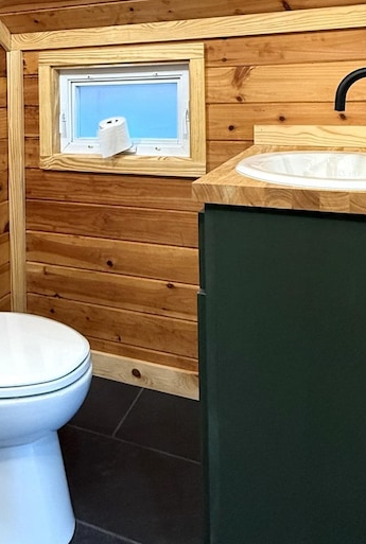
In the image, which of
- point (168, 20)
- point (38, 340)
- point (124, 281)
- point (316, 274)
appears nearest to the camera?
point (316, 274)

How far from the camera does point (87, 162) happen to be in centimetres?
194

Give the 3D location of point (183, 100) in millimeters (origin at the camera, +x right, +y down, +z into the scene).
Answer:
(0, -629, 1830)

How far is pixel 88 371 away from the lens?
4.27ft

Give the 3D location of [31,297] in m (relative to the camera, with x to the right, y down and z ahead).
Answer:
(-0.65, 0.11, 2.19)

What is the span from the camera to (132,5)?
166 cm

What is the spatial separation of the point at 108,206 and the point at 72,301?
44 centimetres

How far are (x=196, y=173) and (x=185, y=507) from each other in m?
1.03

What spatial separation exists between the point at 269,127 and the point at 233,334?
3.16 ft

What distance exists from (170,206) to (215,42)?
595 millimetres

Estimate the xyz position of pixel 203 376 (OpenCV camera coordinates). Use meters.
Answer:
(0.03, 0.19, 1.03)

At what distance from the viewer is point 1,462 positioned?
129cm

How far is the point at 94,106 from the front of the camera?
1987mm

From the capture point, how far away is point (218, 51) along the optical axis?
170 centimetres

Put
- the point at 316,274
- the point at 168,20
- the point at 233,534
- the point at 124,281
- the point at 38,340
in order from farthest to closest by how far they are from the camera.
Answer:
the point at 124,281
the point at 168,20
the point at 38,340
the point at 233,534
the point at 316,274

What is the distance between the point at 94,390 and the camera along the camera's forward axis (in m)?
2.07

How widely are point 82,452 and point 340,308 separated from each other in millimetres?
1137

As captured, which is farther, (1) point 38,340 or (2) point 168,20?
(2) point 168,20

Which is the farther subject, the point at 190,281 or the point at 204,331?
the point at 190,281

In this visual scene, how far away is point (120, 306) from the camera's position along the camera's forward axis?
6.78 feet

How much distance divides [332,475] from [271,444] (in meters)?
0.11

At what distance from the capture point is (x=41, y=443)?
4.36 ft
